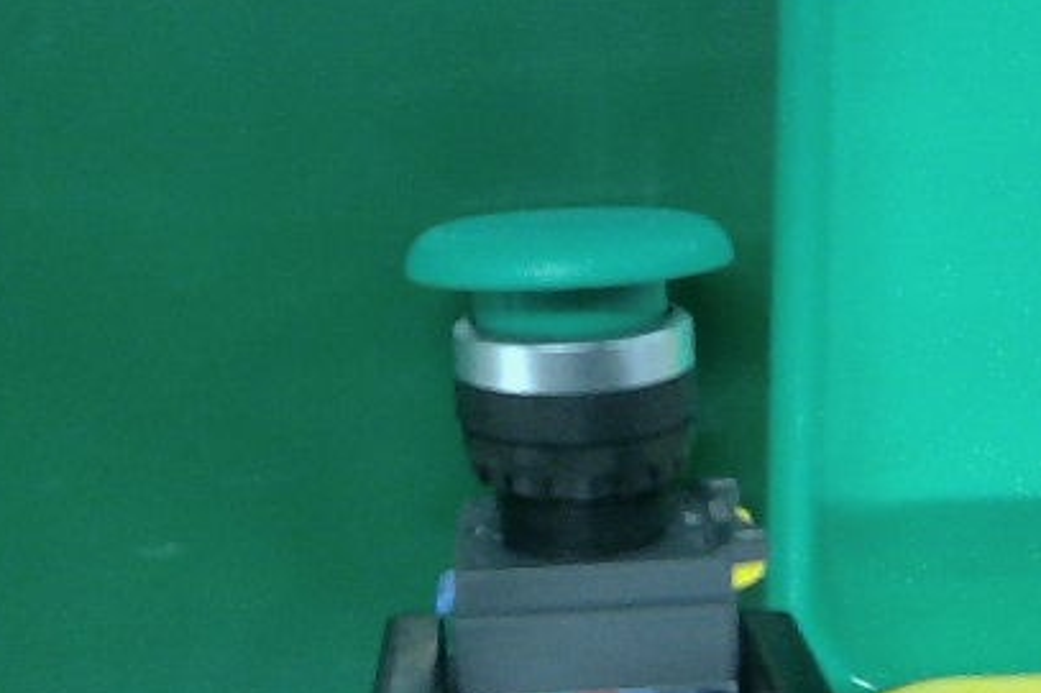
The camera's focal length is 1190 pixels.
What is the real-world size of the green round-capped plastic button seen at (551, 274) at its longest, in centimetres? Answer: roughly 3.7 cm
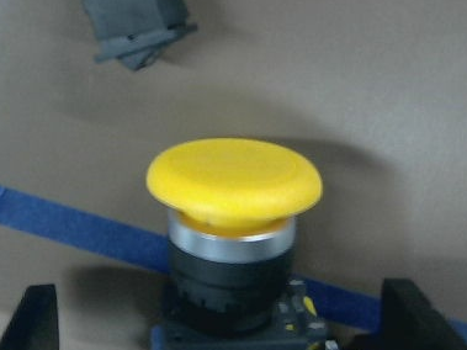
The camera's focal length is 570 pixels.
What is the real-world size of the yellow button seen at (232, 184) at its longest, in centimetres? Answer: roughly 3.8 cm
